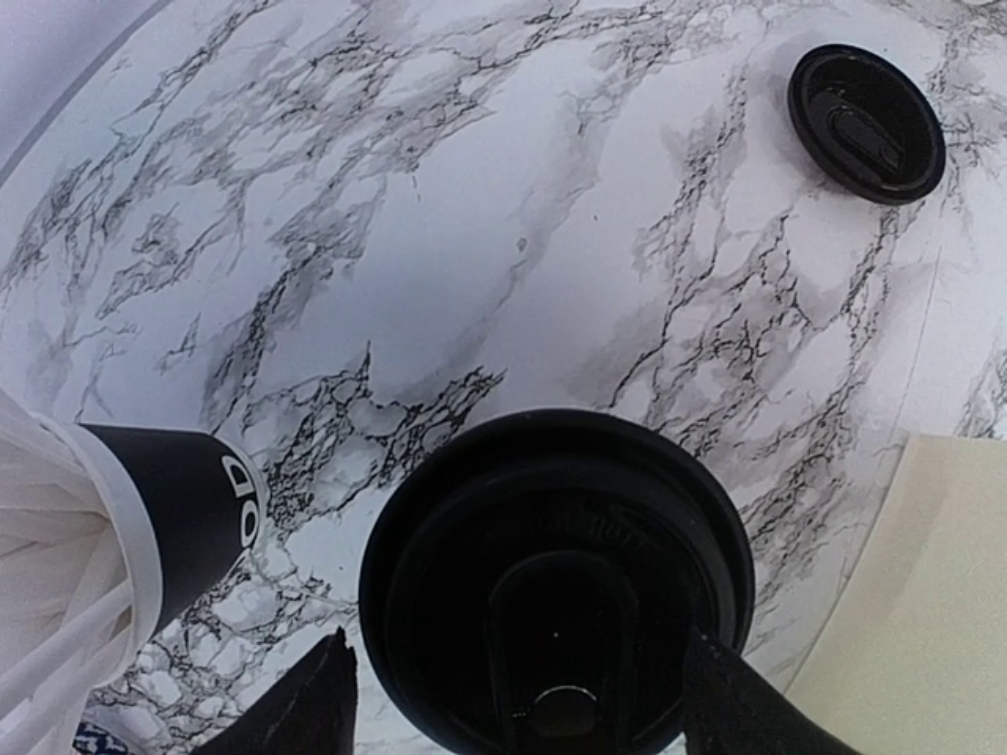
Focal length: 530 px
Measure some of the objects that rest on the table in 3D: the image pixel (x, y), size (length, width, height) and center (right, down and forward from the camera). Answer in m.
black paper cup: [184, 508]; [0.069, 0.020, 0.106]; [-0.110, 0.044, 0.168] m

